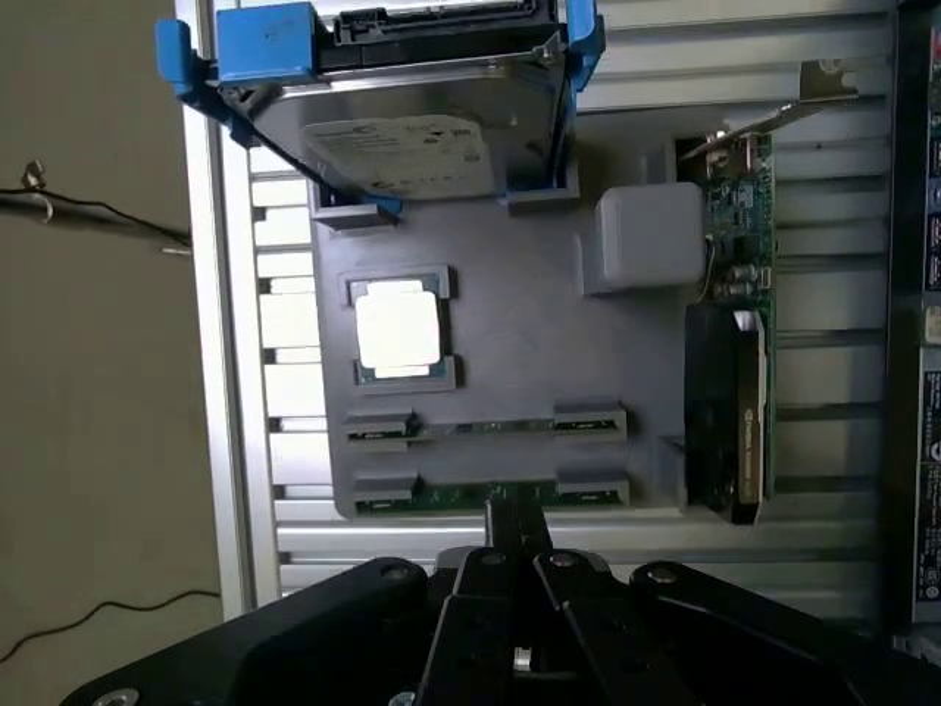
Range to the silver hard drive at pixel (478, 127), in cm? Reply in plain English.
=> It's roughly 19.5 centimeters from the lens.
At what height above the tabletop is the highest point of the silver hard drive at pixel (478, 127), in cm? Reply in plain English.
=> It reaches 15.6 centimeters.
